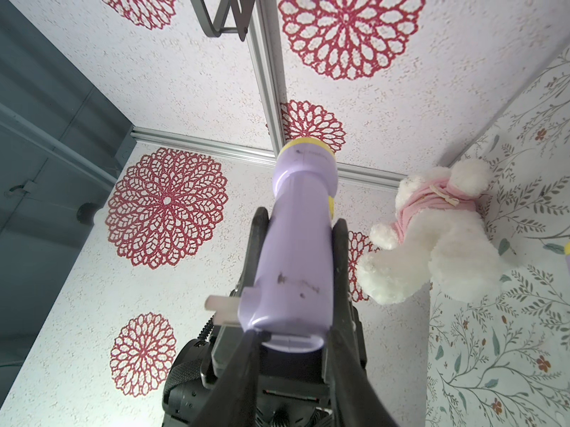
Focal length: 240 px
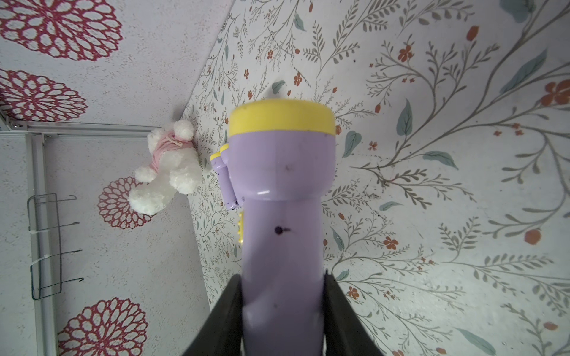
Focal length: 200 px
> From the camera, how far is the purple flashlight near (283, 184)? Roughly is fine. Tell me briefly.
Maybe 7 cm.
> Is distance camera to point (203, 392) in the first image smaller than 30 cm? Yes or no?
yes
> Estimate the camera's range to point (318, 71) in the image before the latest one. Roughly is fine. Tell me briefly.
44 cm from the camera.
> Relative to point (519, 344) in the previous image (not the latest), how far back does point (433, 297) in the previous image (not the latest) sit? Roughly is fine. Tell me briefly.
Roughly 23 cm.
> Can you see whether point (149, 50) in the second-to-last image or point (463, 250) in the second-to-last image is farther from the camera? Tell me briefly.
Point (149, 50) in the second-to-last image sits farther back.
